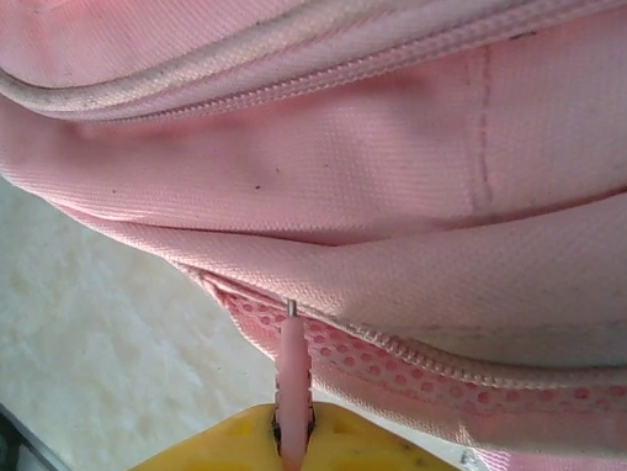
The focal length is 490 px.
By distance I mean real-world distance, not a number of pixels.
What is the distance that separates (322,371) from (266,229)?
0.038 meters

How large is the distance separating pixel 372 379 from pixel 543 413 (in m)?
0.039

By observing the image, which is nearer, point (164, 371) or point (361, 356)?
point (361, 356)

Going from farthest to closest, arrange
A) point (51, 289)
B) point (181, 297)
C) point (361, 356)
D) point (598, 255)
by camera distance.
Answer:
point (51, 289)
point (181, 297)
point (361, 356)
point (598, 255)

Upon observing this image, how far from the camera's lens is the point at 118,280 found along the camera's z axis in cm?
27.0

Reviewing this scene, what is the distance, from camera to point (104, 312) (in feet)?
0.912

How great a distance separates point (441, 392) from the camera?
0.371ft

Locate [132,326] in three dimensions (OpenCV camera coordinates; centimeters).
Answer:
(-10.2, 5.1, 26.6)

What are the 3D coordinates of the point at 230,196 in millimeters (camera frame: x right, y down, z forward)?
(-18, -8, 105)

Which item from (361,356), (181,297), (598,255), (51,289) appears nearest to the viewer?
(598,255)

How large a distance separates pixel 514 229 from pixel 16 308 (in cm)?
34.6

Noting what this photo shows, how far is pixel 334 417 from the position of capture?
0.274 feet

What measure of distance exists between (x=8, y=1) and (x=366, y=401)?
13.0 cm

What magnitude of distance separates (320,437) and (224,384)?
16.7 cm

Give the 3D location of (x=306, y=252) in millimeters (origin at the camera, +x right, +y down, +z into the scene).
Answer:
(-2, 4, 104)

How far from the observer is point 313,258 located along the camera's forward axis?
4.08 inches

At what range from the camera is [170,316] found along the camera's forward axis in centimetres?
25.0

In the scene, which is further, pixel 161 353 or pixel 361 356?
pixel 161 353

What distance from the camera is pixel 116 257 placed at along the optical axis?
10.62 inches

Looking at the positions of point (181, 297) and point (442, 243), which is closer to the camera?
point (442, 243)

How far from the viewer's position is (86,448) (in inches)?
11.56

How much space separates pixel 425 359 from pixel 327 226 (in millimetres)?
38

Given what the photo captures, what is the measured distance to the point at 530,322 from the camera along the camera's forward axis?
0.322ft
